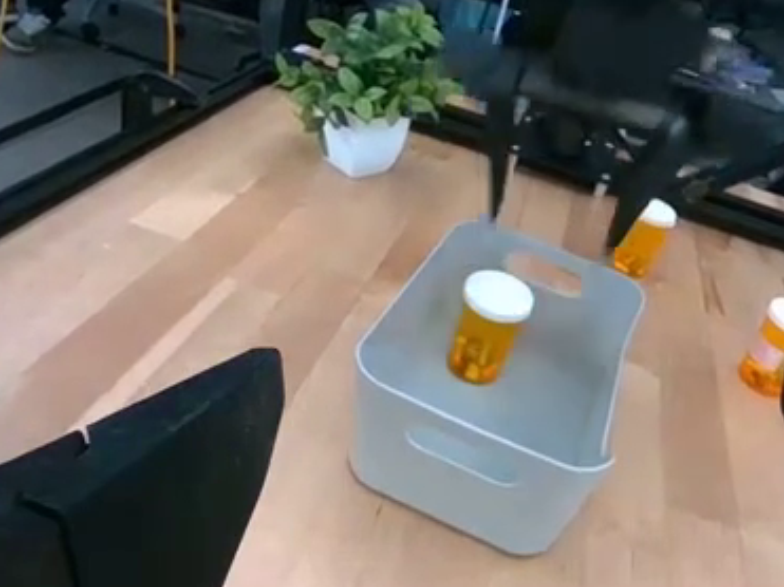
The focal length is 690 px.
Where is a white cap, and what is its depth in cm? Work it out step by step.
Location: (499, 298)
Endpoints: (465, 296), (533, 296)
Span in the image = 533 − 465 = 68 px
Real span ≈ 4.6 cm
Distance = focal length × real span / span in the image = 690 × 4.6 / 68 = 46.7 cm
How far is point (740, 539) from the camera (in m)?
0.412
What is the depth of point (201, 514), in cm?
8.3
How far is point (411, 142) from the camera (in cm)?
77.6
